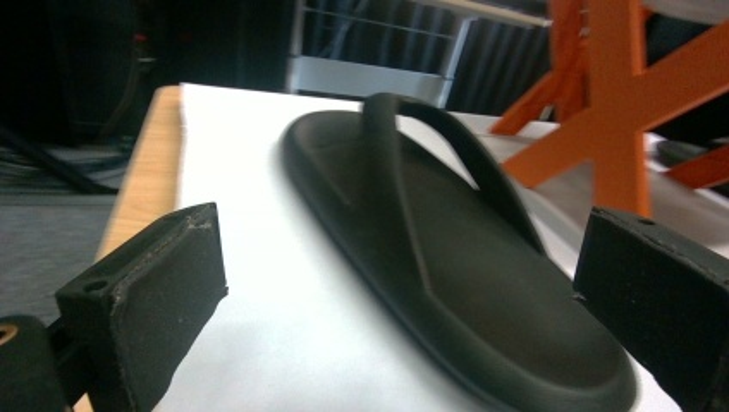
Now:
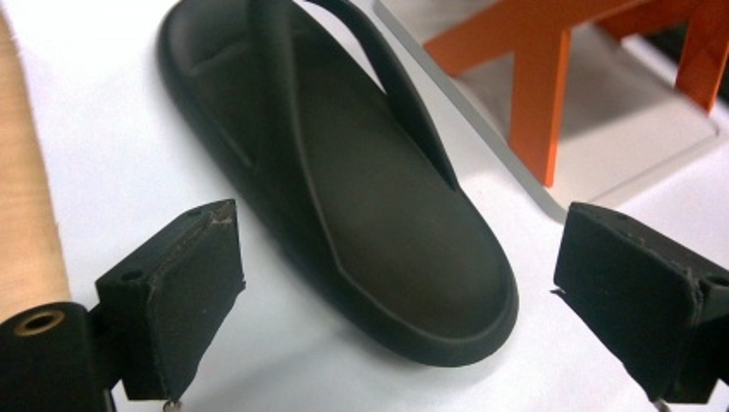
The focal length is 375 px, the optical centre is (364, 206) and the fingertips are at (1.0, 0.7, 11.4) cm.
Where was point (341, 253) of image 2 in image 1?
[430, 277]
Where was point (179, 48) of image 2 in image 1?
[302, 137]
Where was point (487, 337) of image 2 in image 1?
[602, 399]
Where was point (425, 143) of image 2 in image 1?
[512, 217]
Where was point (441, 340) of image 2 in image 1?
[539, 383]
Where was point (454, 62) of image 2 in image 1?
[532, 175]
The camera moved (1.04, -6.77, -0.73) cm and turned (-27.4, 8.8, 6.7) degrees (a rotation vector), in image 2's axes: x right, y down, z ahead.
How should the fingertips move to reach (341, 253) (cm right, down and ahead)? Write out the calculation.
Match in image 1: (430, 277)
Lens distortion: small
Without the rotation = (430, 277) rotated by (27.4, -8.8, -6.7) degrees = (369, 89)
Shift in y = 89 - 253 = -164 px
Pixels from centre = 89 - 206 = -117 px
Depth = (focal length * move down - pixels from centre * move ahead) / shift = (375 * (-6.77) - (-117) * (-0.73)) / (-164) = (-2538.75 - 85.41) / (-164) = -2624.16 / (-164) = 16.0 cm
Right of the camera = (x - centre x) * depth / focal length = (341 - 364) * 16.0 / 375 = -1.0 cm
Down from the camera = (y - centre y) * depth / focal length = (253 - 206) * 16.0 / 375 = 2.0 cm
Offset = (right, down, depth) - fingertips = (-1.0, 2.0, 16.0) - (1.0, 0.7, 11.4) = (-2.0, 1.3, 4.6) cm
Between the fingers? no
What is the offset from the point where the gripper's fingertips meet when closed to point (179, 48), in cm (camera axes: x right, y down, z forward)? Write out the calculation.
Match in image 1: (302, 137)
Lens distortion: small
Without the rotation = (302, 137) rotated by (27.4, -8.8, -6.7) degrees = (194, -79)
Shift in y = -79 - 48 = -127 px
Pixels from centre = -79 - 206 = -285 px
Depth = (focal length * move down - pixels from centre * move ahead) / shift = (375 * (-6.77) - (-285) * (-0.73)) / (-127) = (-2538.75 - 208.05) / (-127) = -2746.8 / (-127) = 21.6 cm
Right of the camera = (x - centre x) * depth / focal length = (179 - 364) * 21.6 / 375 = -10.7 cm
Down from the camera = (y - centre y) * depth / focal length = (48 - 206) * 21.6 / 375 = -9.1 cm
Offset = (right, down, depth) - fingertips = (-10.7, -9.1, 21.6) - (1.0, 0.7, 11.4) = (-11.7, -9.8, 10.2) cm
Between the fingers? no
